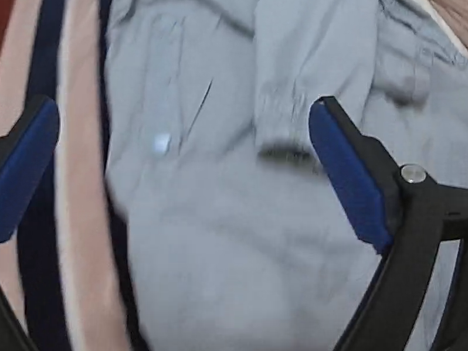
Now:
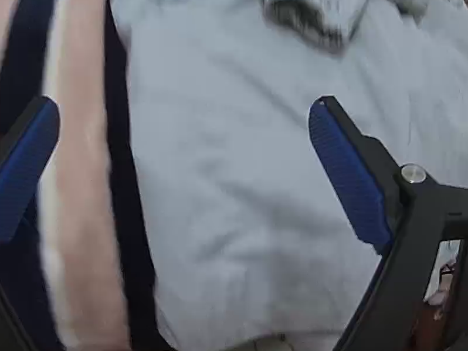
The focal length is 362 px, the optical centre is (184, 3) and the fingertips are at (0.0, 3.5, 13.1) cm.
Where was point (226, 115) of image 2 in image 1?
[222, 274]
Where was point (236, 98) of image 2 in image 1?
[232, 256]
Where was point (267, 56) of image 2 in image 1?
[263, 206]
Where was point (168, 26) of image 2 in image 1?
[163, 194]
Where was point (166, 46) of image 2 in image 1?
[162, 219]
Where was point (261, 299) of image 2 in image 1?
out of view
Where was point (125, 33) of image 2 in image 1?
[123, 215]
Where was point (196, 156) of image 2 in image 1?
[202, 297]
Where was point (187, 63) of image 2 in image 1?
[183, 232]
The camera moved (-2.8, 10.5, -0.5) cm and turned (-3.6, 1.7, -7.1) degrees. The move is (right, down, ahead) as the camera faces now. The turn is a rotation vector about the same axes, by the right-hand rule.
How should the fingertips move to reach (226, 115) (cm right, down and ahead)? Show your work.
In image 1: (222, 274)
Lens distortion: too large to triangulate
Depth ~ 21.0 cm
Right of the camera ~ 2.5 cm
Down from the camera ~ 6.8 cm
From the fingertips = (right, down, depth) - fingertips = (2.5, 6.8, 21.0) - (0.0, 3.5, 13.1) = (2.5, 3.3, 7.9) cm
Between the fingers? no
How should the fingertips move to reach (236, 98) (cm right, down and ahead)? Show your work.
In image 1: (232, 256)
Lens distortion: too large to triangulate
Depth ~ 22.1 cm
Right of the camera ~ 3.3 cm
Down from the camera ~ 6.0 cm
From the fingertips = (right, down, depth) - fingertips = (3.3, 6.0, 22.1) - (0.0, 3.5, 13.1) = (3.3, 2.5, 9.0) cm
Between the fingers? no
